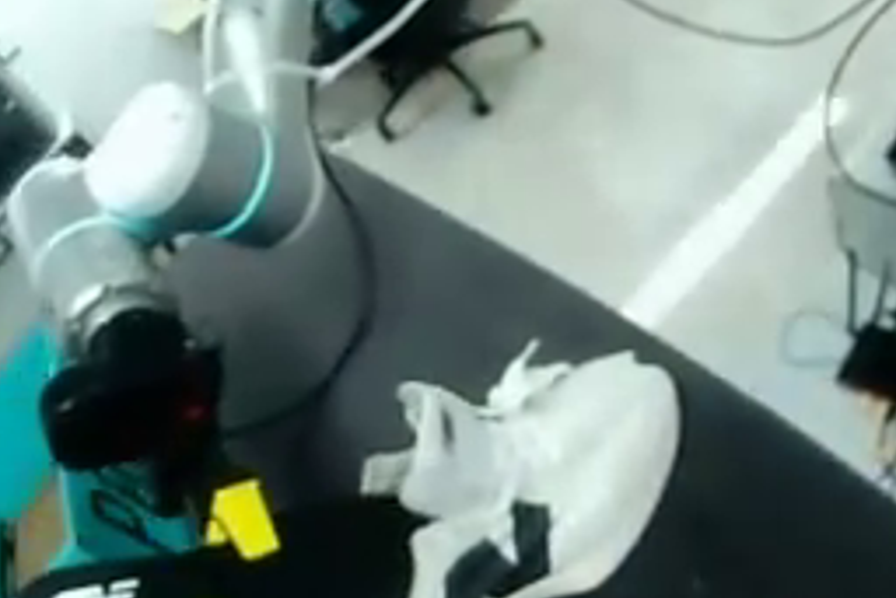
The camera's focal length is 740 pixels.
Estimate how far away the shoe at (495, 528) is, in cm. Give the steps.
Real span ≈ 16.3 cm
Opposite edges: (364, 469), (606, 579)
Span in the image = √((606 - 364)² + (579 - 469)²) = 266 px
Depth = focal length · real span / span in the image = 740 · 16.3 / 266 = 45.3 cm
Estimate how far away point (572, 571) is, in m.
0.428
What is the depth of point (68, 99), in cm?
261.9
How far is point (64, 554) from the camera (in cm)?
45.2
